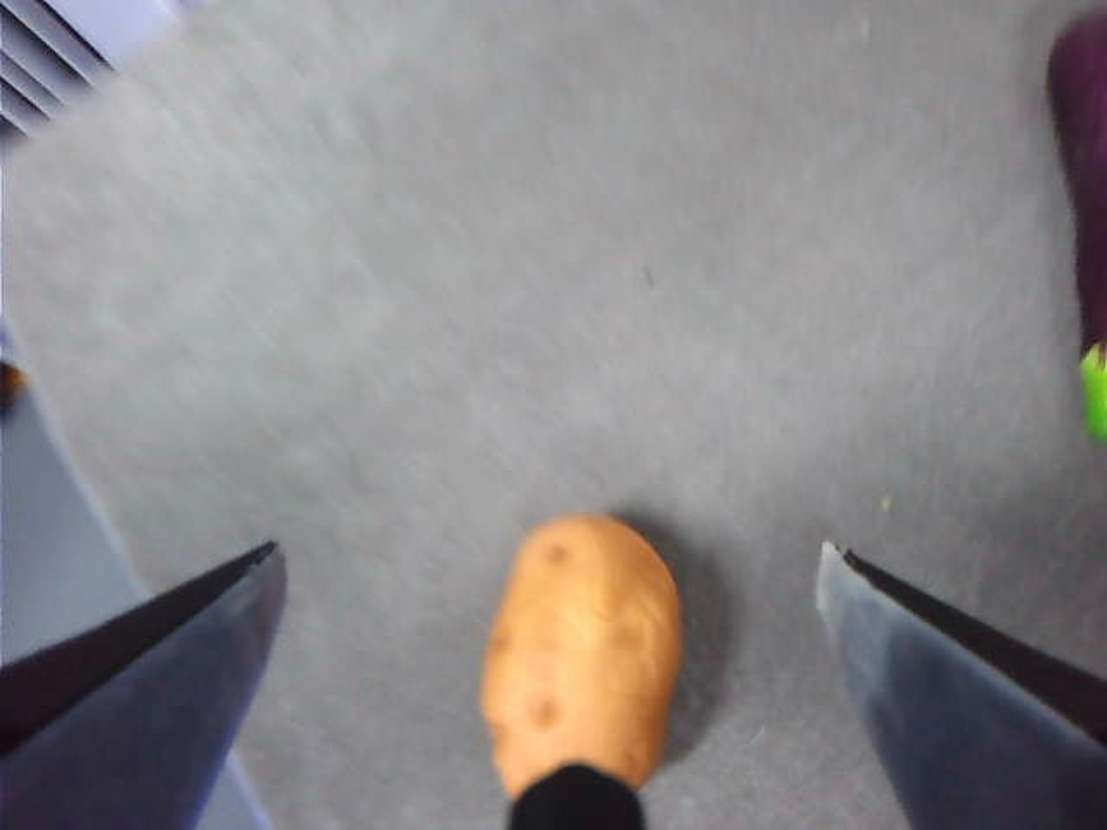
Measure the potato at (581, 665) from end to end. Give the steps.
Actual size ≈ 7.4 cm
Edges: (570, 761), (599, 515)
Size in the image = √((599 − 570)² + (761 − 515)²) = 248 px
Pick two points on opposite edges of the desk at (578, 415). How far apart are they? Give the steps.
Actual size ≈ 43.0 cm
Edges: (44, 415), (1075, 415)
Size in the image = 1075 − 44 = 1031 px
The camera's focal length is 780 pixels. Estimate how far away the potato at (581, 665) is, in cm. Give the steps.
Depth = focal length × actual size ÷ size in the image = 780 × 7.4 ÷ 248 = 23.3 cm
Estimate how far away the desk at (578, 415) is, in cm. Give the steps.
Depth = focal length × actual size ÷ size in the image = 780 × 43.0 ÷ 1031 = 32.5 cm
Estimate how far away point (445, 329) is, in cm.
33.1
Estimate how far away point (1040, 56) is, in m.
0.304
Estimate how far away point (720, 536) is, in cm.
27.9
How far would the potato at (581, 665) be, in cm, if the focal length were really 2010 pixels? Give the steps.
Depth = focal length × actual size ÷ size in the image = 2010 × 7.4 ÷ 248 = 60.0 cm
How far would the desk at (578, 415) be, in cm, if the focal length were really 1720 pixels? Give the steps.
Depth = focal length × actual size ÷ size in the image = 1720 × 43.0 ÷ 1031 = 71.7 cm
